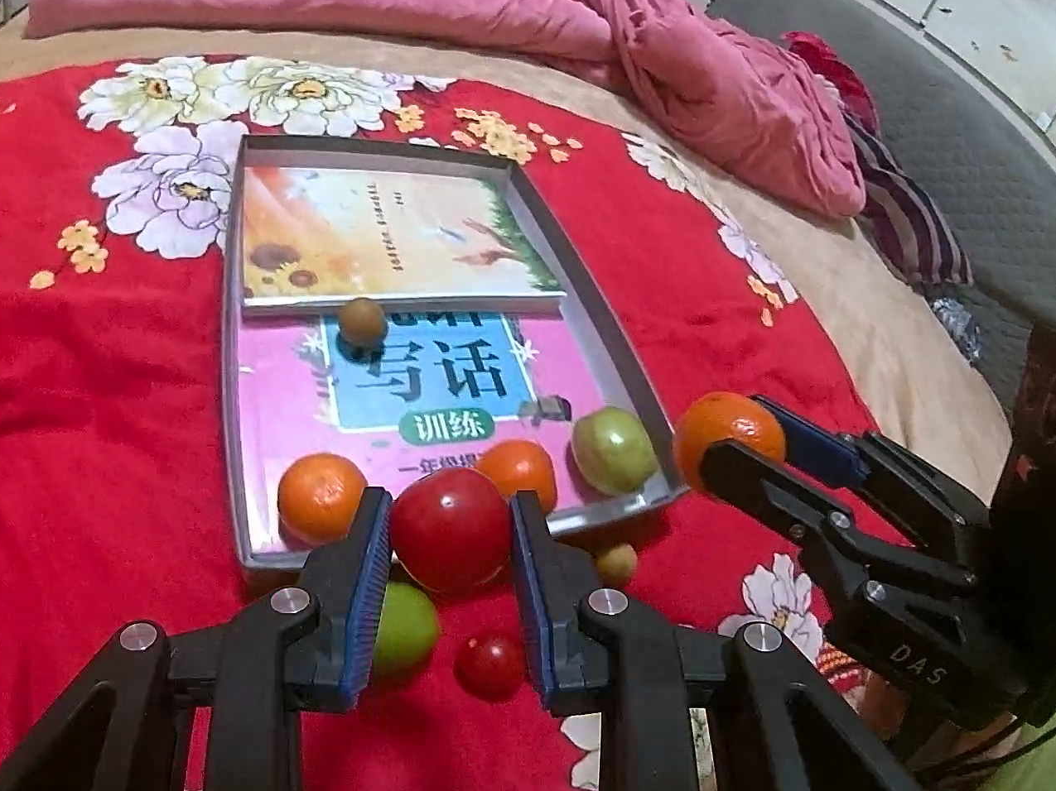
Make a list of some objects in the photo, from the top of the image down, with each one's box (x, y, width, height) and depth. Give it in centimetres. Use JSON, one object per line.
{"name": "gray tray", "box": [222, 136, 463, 433], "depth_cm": 30.8}
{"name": "small brown fruit", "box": [338, 297, 50, 53], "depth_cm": 25.9}
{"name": "pink book", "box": [238, 313, 367, 249], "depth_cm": 27.3}
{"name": "green fruit", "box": [571, 406, 87, 90], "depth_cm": 24.0}
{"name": "small brown fruit", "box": [595, 544, 43, 44], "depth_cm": 23.1}
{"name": "green fruit", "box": [373, 582, 67, 95], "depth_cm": 17.6}
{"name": "small red tomato", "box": [454, 633, 72, 69], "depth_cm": 18.6}

